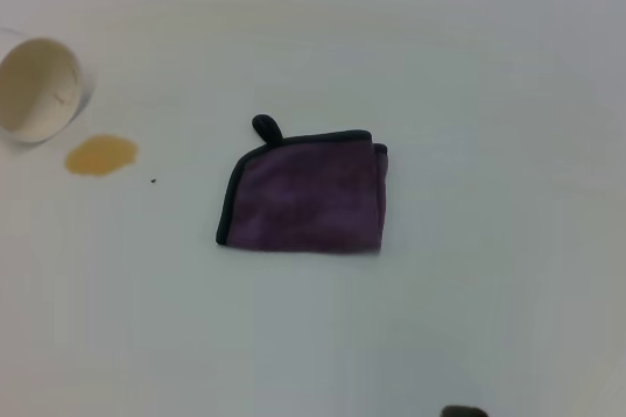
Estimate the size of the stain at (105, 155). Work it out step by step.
Actual size ≈ 5.7 cm
Endpoints: (68, 155), (135, 155)
Size in pixels = 135 − 68 = 67 px
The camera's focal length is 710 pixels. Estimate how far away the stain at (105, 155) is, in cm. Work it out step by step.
Depth = focal length × actual size / size in pixels = 710 × 5.7 / 67 = 60.4 cm
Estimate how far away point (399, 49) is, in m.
0.687
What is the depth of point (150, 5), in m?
0.715
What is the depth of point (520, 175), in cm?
60.5
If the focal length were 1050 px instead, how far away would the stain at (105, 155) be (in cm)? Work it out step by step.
Depth = focal length × actual size / size in pixels = 1050 × 5.7 / 67 = 89.3 cm
